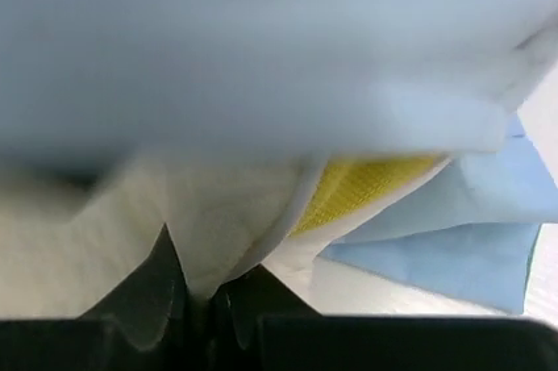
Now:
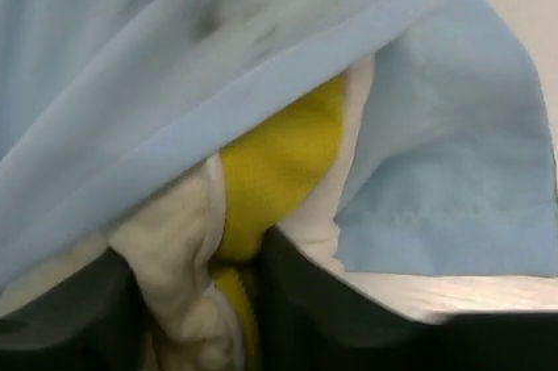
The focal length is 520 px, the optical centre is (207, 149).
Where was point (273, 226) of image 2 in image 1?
on the gripper
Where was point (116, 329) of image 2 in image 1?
on the gripper
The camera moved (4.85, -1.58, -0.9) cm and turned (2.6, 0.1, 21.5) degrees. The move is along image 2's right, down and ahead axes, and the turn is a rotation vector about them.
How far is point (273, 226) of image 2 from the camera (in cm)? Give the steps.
Match in image 1: it moves with the camera, so can't triangulate
Depth by eye ≈ 12.8 cm
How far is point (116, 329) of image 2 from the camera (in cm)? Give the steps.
Match in image 1: it moves with the camera, so can't triangulate
Depth by eye ≈ 9.2 cm
